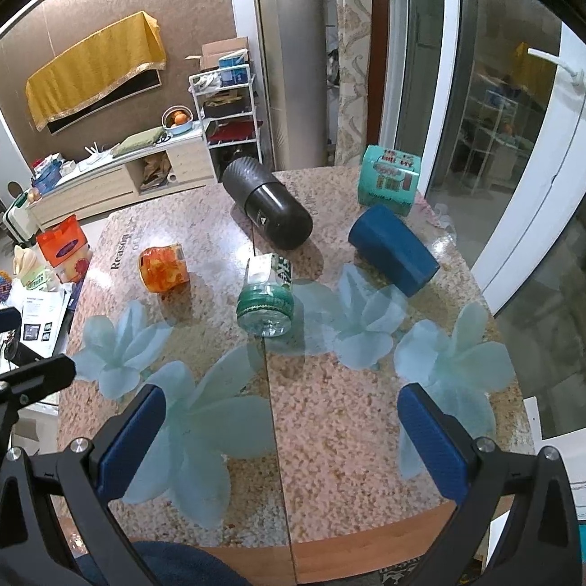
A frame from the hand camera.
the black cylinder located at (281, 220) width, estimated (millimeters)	70
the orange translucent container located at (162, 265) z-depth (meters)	0.33
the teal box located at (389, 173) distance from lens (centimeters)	36
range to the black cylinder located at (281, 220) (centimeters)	36
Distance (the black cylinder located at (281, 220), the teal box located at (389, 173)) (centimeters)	19
